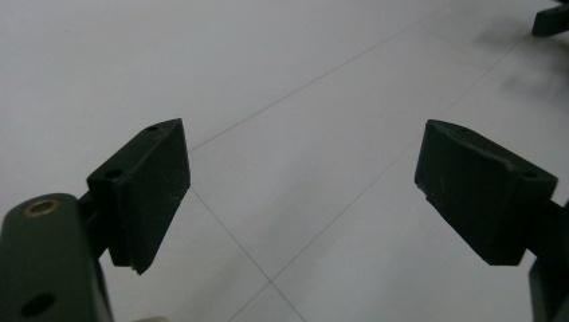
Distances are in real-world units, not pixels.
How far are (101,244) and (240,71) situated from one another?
0.614 feet

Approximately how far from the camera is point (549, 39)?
1.155 feet

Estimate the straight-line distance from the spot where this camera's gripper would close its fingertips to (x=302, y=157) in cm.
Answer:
8.6

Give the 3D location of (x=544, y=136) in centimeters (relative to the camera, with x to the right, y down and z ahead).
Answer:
(22.0, -2.1, 24.5)

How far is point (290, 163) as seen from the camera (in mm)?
189

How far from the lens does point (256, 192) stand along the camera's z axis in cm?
17.3

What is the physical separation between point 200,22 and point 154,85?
0.300ft

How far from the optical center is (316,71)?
247mm

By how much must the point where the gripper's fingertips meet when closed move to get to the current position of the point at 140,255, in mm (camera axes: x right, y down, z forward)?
(-41, 29, -34)

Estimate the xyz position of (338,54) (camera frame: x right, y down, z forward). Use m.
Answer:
(0.050, -0.099, 0.268)

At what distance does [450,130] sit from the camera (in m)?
0.088

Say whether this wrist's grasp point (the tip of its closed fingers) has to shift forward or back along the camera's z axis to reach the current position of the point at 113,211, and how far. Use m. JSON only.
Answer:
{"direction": "back", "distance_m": 0.040}

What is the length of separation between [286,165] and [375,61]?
151 mm

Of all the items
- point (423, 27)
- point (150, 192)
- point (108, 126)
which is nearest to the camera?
point (150, 192)

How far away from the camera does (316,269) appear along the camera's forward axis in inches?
6.04

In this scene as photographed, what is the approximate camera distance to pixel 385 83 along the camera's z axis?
0.831 ft

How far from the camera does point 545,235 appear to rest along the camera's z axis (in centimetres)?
6.5

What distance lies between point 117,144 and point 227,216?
8.3 centimetres

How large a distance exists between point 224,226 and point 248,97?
10.2 cm

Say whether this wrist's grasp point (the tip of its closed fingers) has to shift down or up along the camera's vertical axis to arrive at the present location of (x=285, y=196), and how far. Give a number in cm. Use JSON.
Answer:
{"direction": "down", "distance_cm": 2.6}

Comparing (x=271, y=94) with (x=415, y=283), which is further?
(x=271, y=94)

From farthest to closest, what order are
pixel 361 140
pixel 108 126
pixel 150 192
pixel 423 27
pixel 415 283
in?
pixel 423 27, pixel 361 140, pixel 108 126, pixel 415 283, pixel 150 192

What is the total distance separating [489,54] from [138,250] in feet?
1.235

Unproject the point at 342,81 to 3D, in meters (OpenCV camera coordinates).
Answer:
(0.049, -0.068, 0.246)

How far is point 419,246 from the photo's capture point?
6.69 inches

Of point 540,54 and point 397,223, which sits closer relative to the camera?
point 397,223

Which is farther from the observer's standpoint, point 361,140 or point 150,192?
point 361,140
